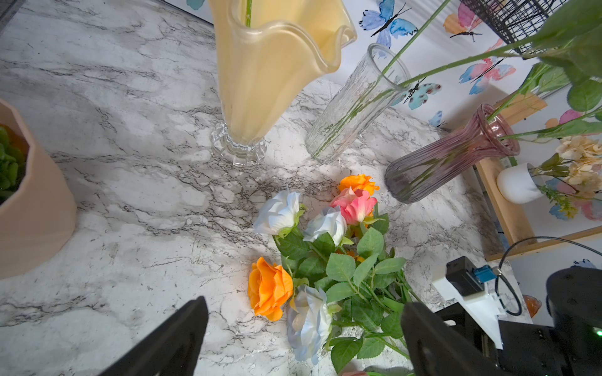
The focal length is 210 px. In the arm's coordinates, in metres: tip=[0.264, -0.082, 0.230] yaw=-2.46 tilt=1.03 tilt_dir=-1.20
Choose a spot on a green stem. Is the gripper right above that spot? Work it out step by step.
Green stem: pixel (433, 16)
Where the gripper would land: (227, 310)
Offset right in the picture: about 0.175 m
Offset up in the picture: about 0.325 m
Picture right, in the arm's axes = (cos(yaw), sin(yaw)) = (cos(-2.46), sin(-2.46)) = (-0.777, -0.630)
Picture up, in the arm's axes = (-sin(yaw), cos(yaw)) = (0.630, -0.777)
Move = offset right * picture right + offset up * picture up = 0.175 * (-0.777, -0.630) + 0.325 * (0.630, -0.777) = (0.069, -0.363) m
New position = tip + move = (0.264, -0.082) + (0.069, -0.363) = (0.333, -0.445) m
Length of the move = sqrt(0.069^2 + (-0.363)^2) = 0.369 m
Lined up (within 0.02 m)? 0.369 >= 0.02, so no
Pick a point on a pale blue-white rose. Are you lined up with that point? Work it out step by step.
Pale blue-white rose: pixel (310, 316)
Where the gripper would land: (227, 310)
Offset right in the picture: about 0.090 m
Offset up in the picture: about -0.006 m
Picture right, in the arm's axes = (cos(yaw), sin(yaw)) = (cos(-2.46), sin(-2.46)) = (-0.777, -0.630)
Picture up, in the arm's axes = (-sin(yaw), cos(yaw)) = (0.630, -0.777)
Move = offset right * picture right + offset up * picture up = 0.090 * (-0.777, -0.630) + (-0.006) * (0.630, -0.777) = (-0.074, -0.052) m
New position = tip + move = (0.264, -0.082) + (-0.074, -0.052) = (0.190, -0.134) m
Length of the move = sqrt((-0.074)^2 + (-0.052)^2) = 0.090 m
Lined up (within 0.02 m)? 0.090 >= 0.02, so no
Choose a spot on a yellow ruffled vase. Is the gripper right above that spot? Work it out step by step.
Yellow ruffled vase: pixel (274, 55)
Where the gripper would land: (227, 310)
Offset right in the picture: about -0.021 m, after correcting for the viewing angle (in raw pixels, the point is right of the landing spot)
Offset up in the picture: about 0.172 m
Picture right, in the arm's axes = (cos(yaw), sin(yaw)) = (cos(-2.46), sin(-2.46)) = (-0.777, -0.630)
Picture up, in the arm's axes = (-sin(yaw), cos(yaw)) = (0.630, -0.777)
Move = offset right * picture right + offset up * picture up = -0.021 * (-0.777, -0.630) + 0.172 * (0.630, -0.777) = (0.125, -0.120) m
New position = tip + move = (0.264, -0.082) + (0.125, -0.120) = (0.389, -0.202) m
Length of the move = sqrt(0.125^2 + (-0.120)^2) = 0.173 m
Lined up (within 0.02 m)? 0.173 >= 0.02, so no
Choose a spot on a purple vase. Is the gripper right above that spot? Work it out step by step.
Purple vase: pixel (423, 170)
Where the gripper would land: (227, 310)
Offset right in the picture: about 0.319 m
Offset up in the picture: about 0.227 m
Picture right, in the arm's axes = (cos(yaw), sin(yaw)) = (cos(-2.46), sin(-2.46)) = (-0.777, -0.630)
Picture up, in the arm's axes = (-sin(yaw), cos(yaw)) = (0.630, -0.777)
Move = offset right * picture right + offset up * picture up = 0.319 * (-0.777, -0.630) + 0.227 * (0.630, -0.777) = (-0.105, -0.377) m
New position = tip + move = (0.264, -0.082) + (-0.105, -0.377) = (0.159, -0.459) m
Length of the move = sqrt((-0.105)^2 + (-0.377)^2) = 0.391 m
Lined up (within 0.02 m)? 0.391 >= 0.02, so no
